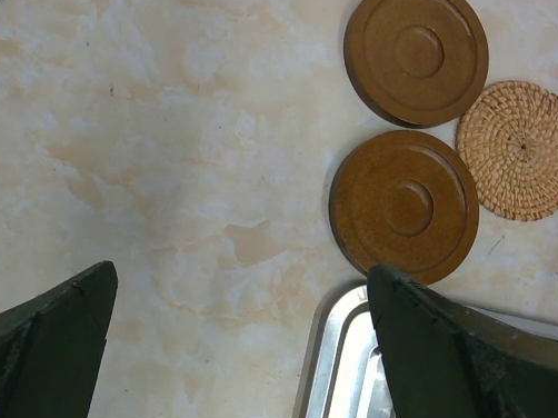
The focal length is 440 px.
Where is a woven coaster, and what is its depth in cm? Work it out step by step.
Pixel: (518, 135)
Endpoints: (493, 85), (550, 214)
Span in pixels = sqrt((550 - 493)^2 + (214 - 85)^2) = 141 px
Physical span: about 10.7 cm
Distance from the camera = focal length * physical span / span in pixels = 440 * 10.7 / 141 = 33.4 cm
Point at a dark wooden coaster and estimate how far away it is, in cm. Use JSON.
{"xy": [402, 193], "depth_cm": 30.3}
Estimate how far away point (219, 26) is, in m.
0.29
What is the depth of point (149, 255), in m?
0.28
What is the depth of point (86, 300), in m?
0.12
